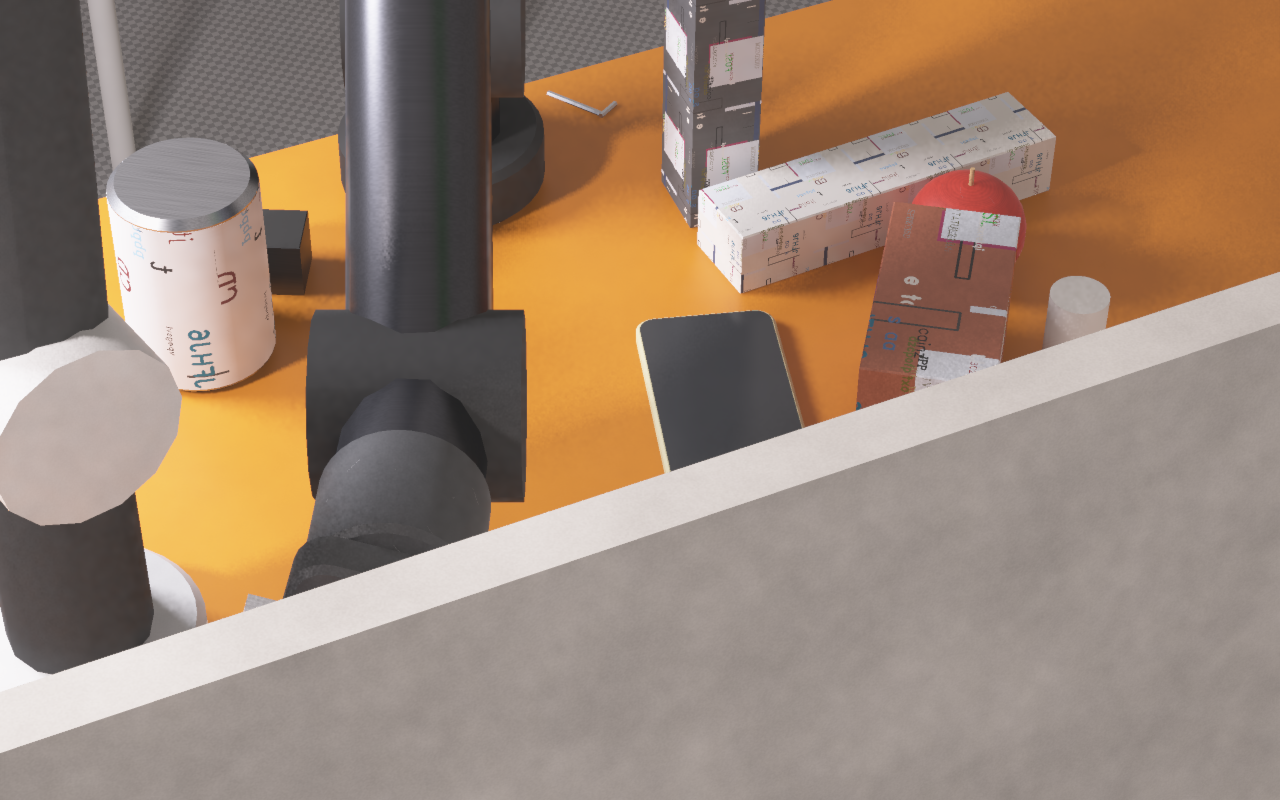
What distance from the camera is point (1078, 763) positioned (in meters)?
0.92

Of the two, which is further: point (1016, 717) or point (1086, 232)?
point (1086, 232)

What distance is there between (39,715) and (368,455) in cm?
44.2

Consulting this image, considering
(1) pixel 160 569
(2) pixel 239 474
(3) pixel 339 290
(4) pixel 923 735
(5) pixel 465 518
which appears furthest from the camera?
(3) pixel 339 290

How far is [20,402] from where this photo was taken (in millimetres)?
1060

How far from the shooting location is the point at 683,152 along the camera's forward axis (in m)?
1.47

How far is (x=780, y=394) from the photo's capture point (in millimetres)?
1374

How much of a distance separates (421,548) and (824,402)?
34.6 cm

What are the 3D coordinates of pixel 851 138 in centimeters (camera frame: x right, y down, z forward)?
(11.9, -14.8, 155.0)

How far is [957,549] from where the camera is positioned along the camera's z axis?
0.81m

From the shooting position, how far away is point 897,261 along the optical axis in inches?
52.81

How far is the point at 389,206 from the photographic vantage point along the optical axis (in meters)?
1.21

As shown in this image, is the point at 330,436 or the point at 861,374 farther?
the point at 861,374

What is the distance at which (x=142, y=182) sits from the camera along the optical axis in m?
1.33

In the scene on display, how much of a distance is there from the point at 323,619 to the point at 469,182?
0.52 meters

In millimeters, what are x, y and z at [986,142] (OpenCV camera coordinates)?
(187, -139, 1484)

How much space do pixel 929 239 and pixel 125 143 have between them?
182.8 centimetres
